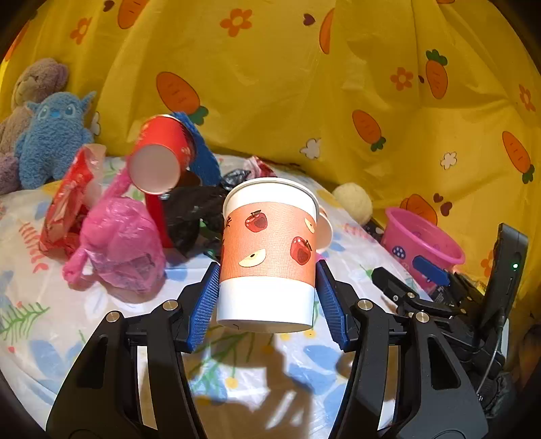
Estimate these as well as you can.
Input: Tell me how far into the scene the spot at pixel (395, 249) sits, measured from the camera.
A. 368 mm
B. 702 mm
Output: A
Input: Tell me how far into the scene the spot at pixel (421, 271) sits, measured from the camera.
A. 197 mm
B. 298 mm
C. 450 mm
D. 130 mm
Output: A
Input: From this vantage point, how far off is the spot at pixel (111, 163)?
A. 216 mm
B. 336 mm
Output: B
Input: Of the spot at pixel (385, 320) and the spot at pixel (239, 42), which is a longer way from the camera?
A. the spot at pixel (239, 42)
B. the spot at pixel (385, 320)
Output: A
